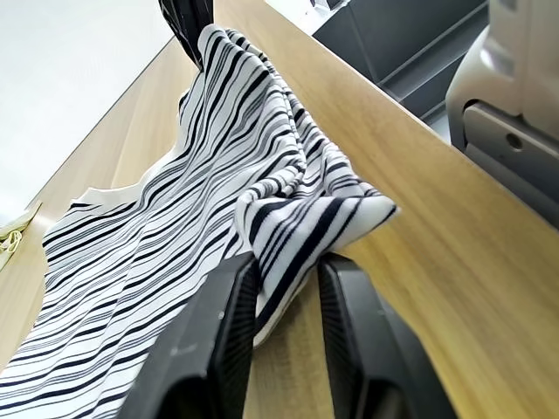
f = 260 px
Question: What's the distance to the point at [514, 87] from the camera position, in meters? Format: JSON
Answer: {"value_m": 0.094}

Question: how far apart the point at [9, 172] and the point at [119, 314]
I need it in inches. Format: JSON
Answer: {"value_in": 36.0}

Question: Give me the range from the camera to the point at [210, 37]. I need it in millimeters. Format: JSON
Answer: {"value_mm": 176}

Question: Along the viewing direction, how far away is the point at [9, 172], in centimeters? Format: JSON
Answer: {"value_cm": 73.9}

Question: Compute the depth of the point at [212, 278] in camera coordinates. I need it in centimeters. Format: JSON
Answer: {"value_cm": 7.2}

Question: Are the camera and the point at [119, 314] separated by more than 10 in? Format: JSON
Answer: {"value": false}

